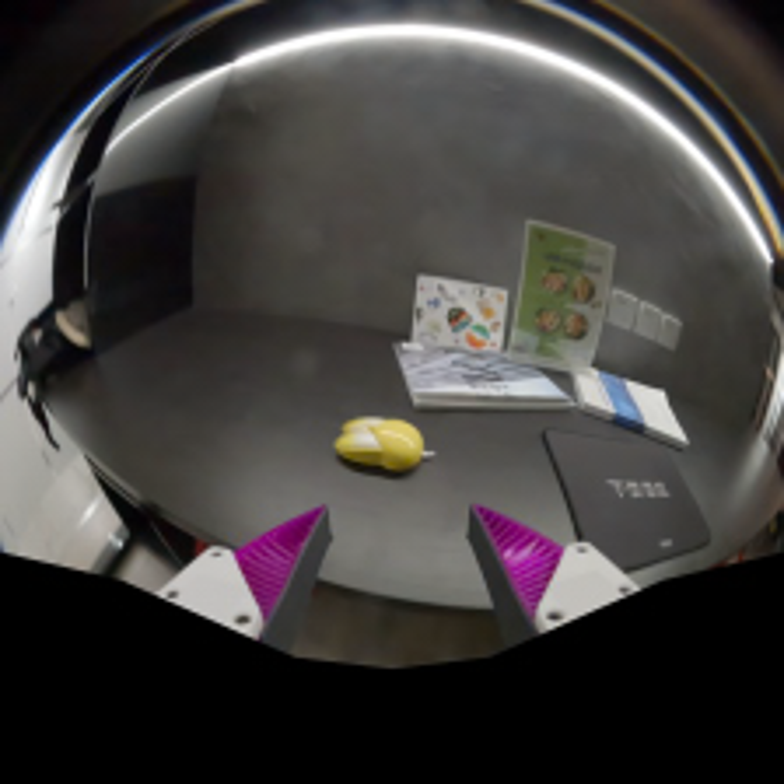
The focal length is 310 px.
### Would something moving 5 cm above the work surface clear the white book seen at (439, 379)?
Yes

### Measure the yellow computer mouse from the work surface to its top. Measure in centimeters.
4.1

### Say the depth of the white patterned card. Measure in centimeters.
65.0

